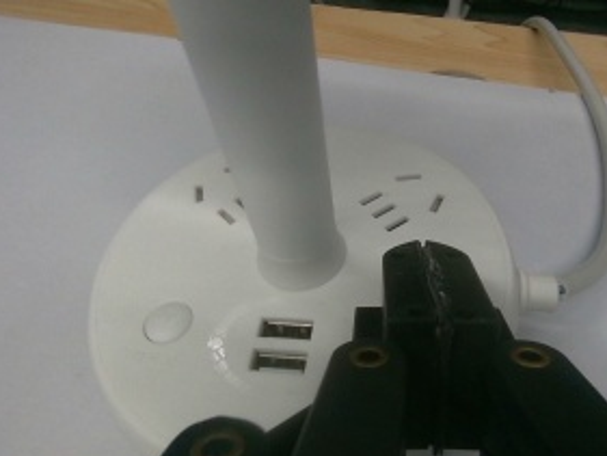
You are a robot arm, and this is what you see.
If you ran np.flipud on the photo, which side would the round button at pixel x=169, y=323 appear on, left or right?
Left

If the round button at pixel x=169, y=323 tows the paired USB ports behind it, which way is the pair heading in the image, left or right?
Left

